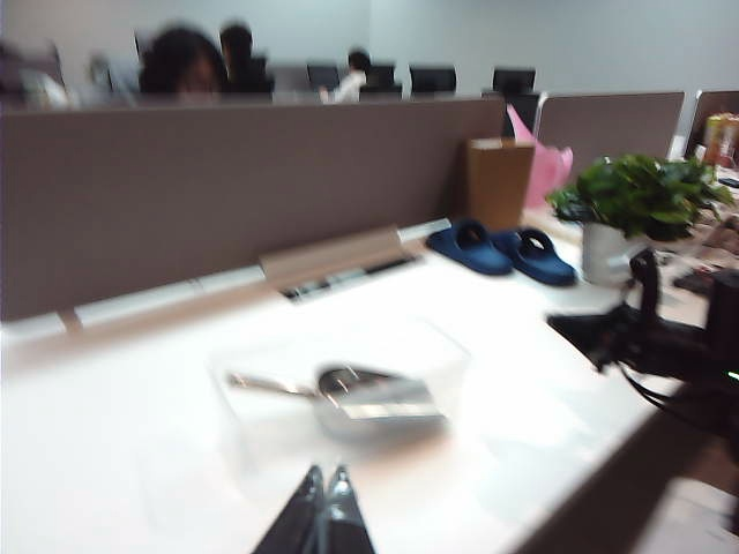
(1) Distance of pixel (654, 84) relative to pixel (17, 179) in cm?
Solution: They're about 359.1 cm apart.
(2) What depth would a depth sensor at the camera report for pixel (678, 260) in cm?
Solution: Estimated at 116.4 cm.
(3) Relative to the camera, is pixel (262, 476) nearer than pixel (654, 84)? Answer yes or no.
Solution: yes
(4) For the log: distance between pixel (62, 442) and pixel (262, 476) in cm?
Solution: roughly 22.3 cm
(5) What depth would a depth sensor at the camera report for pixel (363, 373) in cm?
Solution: 65.9 cm from the camera.
